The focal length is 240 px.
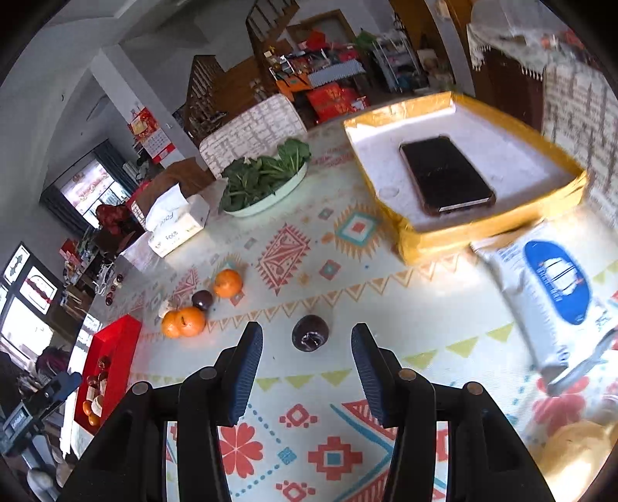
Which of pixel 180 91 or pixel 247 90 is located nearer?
pixel 247 90

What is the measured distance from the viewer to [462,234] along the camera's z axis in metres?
0.143

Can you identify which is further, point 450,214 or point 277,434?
point 450,214

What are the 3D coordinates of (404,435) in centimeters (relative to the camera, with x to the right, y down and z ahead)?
(2.7, 4.5, 4.8)

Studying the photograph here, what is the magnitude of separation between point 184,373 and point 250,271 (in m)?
0.147

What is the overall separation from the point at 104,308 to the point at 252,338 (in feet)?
2.600

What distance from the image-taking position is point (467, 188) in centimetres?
18.2

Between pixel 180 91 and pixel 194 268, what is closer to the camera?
pixel 194 268

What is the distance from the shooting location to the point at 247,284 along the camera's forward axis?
0.885 feet

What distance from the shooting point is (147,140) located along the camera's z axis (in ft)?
6.439

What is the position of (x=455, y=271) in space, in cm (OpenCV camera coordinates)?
(11.7, 0.4, 15.9)

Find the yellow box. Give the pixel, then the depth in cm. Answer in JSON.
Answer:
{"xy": [482, 228], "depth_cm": 13.8}

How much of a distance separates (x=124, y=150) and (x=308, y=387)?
7766 millimetres

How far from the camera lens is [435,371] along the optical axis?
125mm

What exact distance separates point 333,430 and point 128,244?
3753mm

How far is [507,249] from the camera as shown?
122 millimetres

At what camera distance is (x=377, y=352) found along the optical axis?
0.088 m

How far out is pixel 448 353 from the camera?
0.417ft
